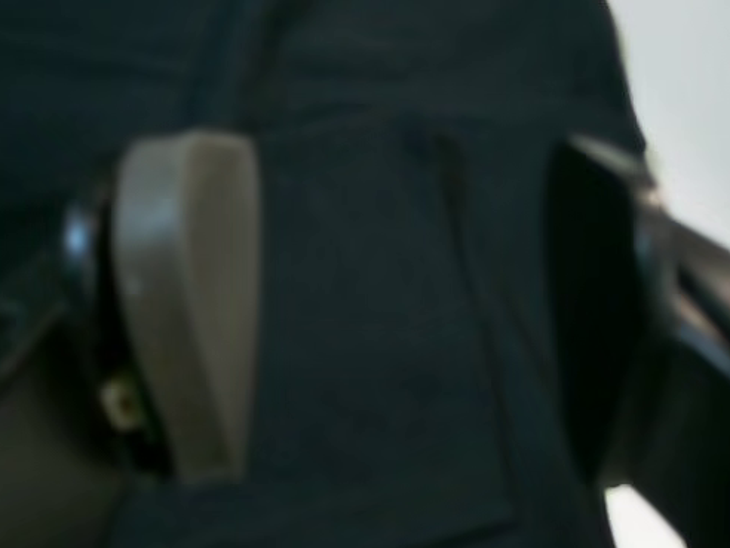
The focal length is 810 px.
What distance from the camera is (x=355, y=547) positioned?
23.0 centimetres

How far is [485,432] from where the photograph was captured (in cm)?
24.2

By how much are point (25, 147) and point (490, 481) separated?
0.17 meters

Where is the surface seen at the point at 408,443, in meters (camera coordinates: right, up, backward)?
(0.013, -0.049, -0.239)

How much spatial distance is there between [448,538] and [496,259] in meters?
0.09

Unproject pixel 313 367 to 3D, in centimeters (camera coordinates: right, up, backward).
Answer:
(-1.5, -2.8, -24.2)

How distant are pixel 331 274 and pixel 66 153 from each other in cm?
8.8

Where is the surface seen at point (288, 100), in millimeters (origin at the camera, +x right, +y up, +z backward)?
(-24, 55, -259)

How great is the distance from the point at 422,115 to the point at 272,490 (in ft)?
0.41

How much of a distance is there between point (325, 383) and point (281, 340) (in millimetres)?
18

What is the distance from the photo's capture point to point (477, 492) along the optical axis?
0.24 m

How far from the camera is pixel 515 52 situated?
0.27 metres

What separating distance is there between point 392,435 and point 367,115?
3.99 inches

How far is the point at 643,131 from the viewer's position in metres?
0.27

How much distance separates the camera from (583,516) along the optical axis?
0.784 feet

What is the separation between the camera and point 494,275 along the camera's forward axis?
0.25m

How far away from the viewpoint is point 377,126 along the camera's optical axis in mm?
261

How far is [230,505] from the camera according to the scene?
0.23m
